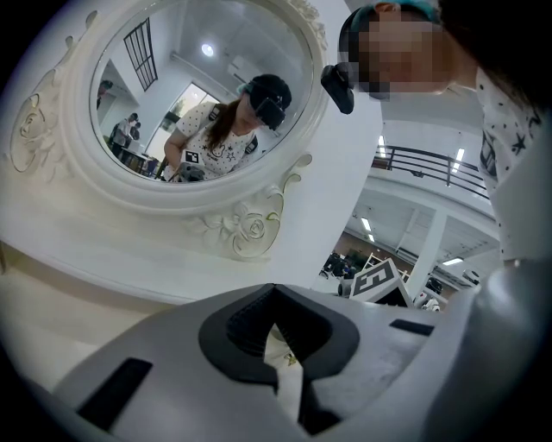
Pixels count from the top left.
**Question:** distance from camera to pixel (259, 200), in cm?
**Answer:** It's roughly 27.9 cm from the lens.

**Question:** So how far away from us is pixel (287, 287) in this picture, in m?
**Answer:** 0.097 m, roughly.

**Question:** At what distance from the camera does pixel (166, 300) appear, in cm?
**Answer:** 17.6 cm, roughly.

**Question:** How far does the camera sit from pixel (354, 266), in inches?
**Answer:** Close to 186.1 in.

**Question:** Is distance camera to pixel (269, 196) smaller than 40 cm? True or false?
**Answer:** true

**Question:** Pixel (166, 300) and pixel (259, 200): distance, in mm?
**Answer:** approx 274 mm

